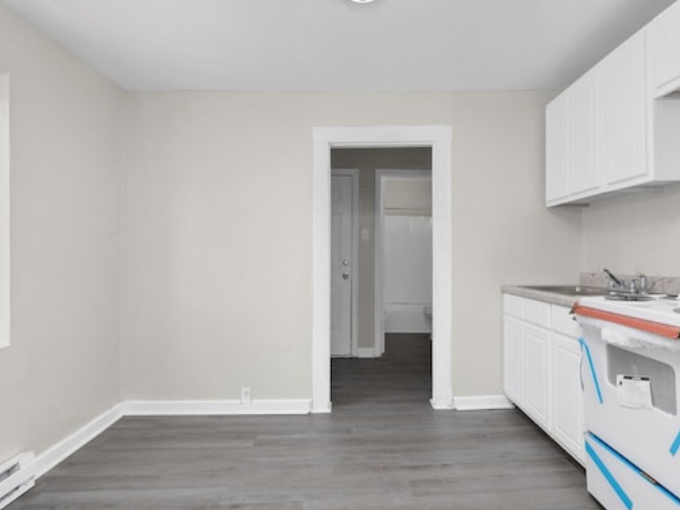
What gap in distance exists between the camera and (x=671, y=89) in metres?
1.79

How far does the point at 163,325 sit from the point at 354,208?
8.09ft

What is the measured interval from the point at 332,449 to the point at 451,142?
227 centimetres

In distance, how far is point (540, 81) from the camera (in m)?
2.93

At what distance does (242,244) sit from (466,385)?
1955 millimetres

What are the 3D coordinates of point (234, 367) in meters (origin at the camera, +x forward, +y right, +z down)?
(3.12, -0.77, 0.83)

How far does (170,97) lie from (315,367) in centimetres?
224

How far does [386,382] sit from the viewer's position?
147 inches

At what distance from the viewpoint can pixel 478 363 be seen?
305cm

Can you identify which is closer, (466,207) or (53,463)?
(53,463)

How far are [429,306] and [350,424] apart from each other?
398cm

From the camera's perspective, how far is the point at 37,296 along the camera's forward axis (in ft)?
7.61

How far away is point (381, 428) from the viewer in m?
2.72

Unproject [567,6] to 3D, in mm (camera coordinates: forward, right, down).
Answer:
(2056, 1132, -1236)

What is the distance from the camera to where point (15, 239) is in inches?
85.7

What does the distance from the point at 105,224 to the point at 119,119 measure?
79 cm

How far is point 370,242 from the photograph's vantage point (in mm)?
4852

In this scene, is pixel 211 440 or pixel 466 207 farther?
pixel 466 207

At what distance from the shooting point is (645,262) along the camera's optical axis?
2.36 meters

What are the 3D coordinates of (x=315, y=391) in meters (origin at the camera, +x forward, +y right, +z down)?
(3.07, -0.18, 1.01)

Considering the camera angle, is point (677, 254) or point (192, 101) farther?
point (192, 101)

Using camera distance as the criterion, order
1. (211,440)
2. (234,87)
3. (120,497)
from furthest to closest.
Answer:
(234,87) > (211,440) > (120,497)

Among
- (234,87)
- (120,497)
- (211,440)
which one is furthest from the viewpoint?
(234,87)
